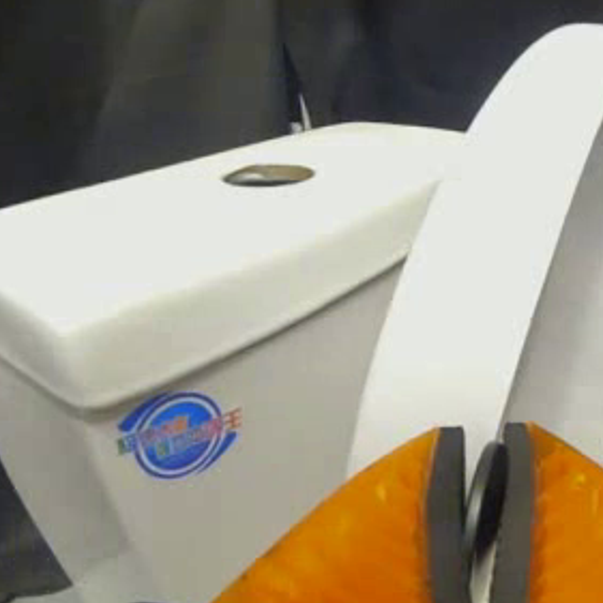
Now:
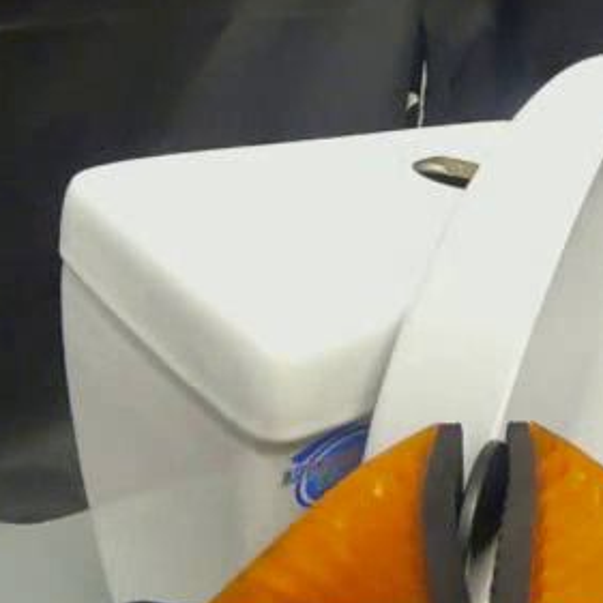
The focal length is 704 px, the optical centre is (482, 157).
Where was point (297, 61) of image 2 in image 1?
[178, 112]
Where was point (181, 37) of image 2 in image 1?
[63, 112]
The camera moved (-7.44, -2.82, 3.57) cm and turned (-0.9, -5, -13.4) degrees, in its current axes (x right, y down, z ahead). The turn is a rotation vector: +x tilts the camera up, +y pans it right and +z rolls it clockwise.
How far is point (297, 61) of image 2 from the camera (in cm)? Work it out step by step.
In image 1: (178, 112)
Lens distortion: too large to triangulate
Depth ≈ 107.0 cm
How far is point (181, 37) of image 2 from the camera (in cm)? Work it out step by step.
In image 1: (63, 112)
Lens distortion: too large to triangulate
Depth ≈ 90.2 cm
